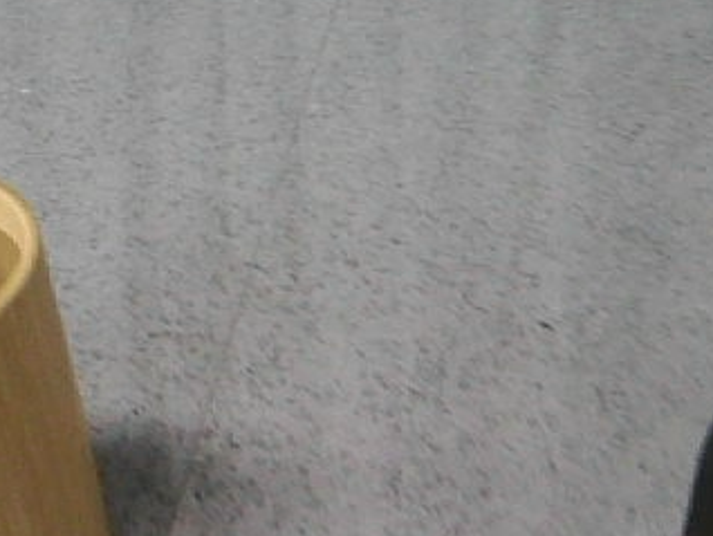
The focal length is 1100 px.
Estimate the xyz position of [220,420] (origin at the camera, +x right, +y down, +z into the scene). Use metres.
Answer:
(-0.050, 0.056, 0.403)

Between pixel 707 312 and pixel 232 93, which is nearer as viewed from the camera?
pixel 707 312

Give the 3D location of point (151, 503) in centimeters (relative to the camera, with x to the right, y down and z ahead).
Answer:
(-7.0, 8.0, 37.4)

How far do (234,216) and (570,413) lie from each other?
18.2cm

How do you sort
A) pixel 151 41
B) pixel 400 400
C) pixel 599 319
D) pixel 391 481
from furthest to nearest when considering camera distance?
1. pixel 151 41
2. pixel 599 319
3. pixel 400 400
4. pixel 391 481

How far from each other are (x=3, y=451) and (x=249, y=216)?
243mm

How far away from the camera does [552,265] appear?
0.471 meters

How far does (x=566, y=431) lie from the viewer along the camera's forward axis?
397 mm

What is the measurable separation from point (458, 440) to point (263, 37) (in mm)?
327

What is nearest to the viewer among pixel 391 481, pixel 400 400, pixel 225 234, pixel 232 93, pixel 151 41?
pixel 391 481

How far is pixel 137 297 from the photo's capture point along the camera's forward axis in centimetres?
45.8

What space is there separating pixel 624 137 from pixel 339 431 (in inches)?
9.28

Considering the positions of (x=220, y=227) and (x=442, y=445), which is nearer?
(x=442, y=445)

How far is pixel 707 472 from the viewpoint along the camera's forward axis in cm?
11.3

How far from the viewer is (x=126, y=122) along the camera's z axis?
1.868 feet

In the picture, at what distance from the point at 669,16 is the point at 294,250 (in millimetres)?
296

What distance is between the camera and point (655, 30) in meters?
0.633

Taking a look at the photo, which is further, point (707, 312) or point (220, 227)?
point (220, 227)

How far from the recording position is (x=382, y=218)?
499 millimetres

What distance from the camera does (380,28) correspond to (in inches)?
25.35

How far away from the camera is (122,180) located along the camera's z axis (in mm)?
527

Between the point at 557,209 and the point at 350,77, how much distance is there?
0.156 meters

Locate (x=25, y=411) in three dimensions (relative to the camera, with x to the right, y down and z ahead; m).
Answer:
(-0.083, 0.036, 0.274)
